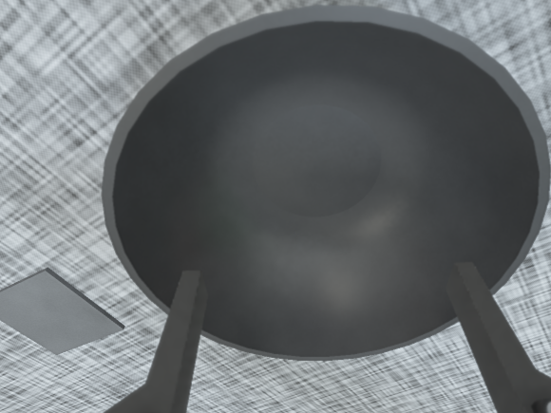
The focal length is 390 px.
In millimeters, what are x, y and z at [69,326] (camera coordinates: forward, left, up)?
(230, 119, -69)

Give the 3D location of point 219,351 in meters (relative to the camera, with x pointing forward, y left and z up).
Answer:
(0.246, 0.035, -0.092)

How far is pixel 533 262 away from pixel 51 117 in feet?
0.751

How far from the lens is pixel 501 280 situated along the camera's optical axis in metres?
0.128

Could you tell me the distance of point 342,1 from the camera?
0.126 metres

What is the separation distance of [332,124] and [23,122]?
119 mm

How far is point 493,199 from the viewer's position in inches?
5.03

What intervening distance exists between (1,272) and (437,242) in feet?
0.705

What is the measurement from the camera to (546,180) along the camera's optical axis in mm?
104

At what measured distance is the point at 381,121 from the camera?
144mm

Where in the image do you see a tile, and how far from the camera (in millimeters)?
(50, 312), 223 millimeters

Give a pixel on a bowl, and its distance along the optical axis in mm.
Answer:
(326, 179), 162 mm

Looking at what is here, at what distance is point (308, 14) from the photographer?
8.3 cm

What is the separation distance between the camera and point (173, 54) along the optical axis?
13.9 cm

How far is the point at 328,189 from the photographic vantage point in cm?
16.4
